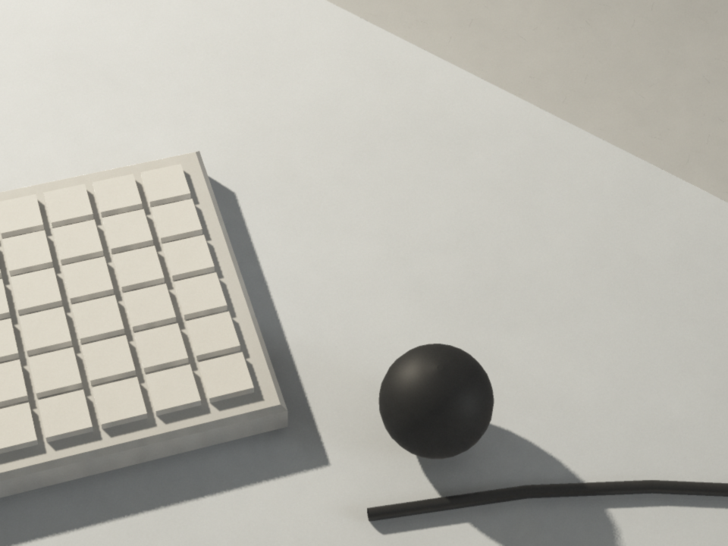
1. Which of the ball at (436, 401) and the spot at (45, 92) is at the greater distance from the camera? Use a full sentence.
Depth comparison of the ball at (436, 401) and the spot at (45, 92): the farther is the spot at (45, 92).
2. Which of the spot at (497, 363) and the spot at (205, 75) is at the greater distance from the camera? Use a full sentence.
Depth comparison of the spot at (497, 363) and the spot at (205, 75): the farther is the spot at (205, 75).
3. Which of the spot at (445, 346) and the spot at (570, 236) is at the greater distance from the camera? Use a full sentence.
Depth comparison of the spot at (445, 346) and the spot at (570, 236): the farther is the spot at (570, 236).
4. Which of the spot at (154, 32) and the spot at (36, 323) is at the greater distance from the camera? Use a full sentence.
Depth comparison of the spot at (154, 32) and the spot at (36, 323): the farther is the spot at (154, 32).
